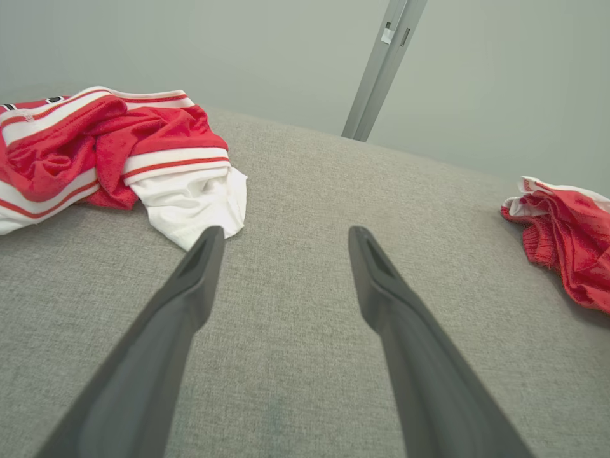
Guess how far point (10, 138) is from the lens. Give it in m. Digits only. 0.156
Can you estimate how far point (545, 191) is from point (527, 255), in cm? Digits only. 6.2
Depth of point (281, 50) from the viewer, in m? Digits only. 0.646
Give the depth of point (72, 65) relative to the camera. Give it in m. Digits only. 0.638
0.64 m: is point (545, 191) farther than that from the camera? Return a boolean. False
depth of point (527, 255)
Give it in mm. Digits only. 310
